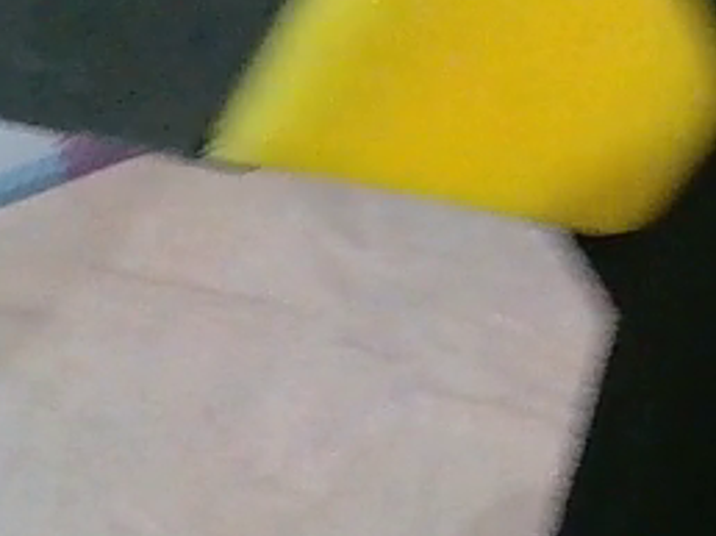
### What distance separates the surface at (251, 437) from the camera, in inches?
19.9 inches.

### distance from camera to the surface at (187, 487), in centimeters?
48.7 centimeters.

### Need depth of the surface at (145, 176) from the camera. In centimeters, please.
68.2 centimeters.

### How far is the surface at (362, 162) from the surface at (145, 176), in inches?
24.5 inches.

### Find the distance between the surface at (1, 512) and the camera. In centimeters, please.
48.6 centimeters.

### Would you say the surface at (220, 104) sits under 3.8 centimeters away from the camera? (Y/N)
N.

